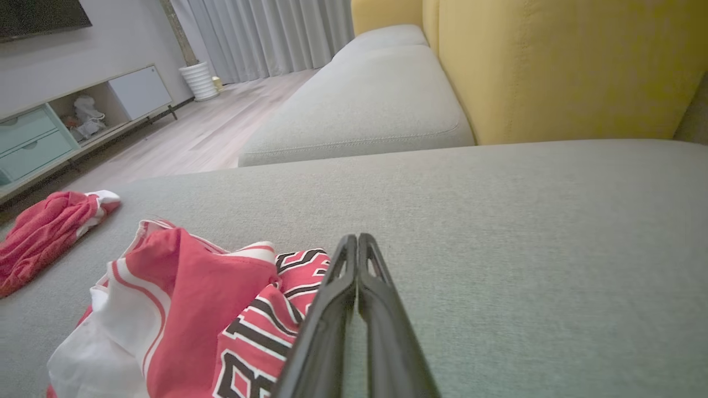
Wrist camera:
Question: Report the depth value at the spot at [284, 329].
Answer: approx. 0.158 m

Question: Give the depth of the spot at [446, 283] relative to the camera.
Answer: approx. 0.211 m

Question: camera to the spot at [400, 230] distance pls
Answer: approx. 0.263 m

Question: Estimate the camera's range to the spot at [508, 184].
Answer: approx. 0.294 m

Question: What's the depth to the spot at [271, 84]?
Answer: approx. 3.183 m

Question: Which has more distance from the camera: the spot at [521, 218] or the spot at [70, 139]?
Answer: the spot at [70, 139]

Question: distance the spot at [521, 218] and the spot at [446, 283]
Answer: approx. 0.107 m

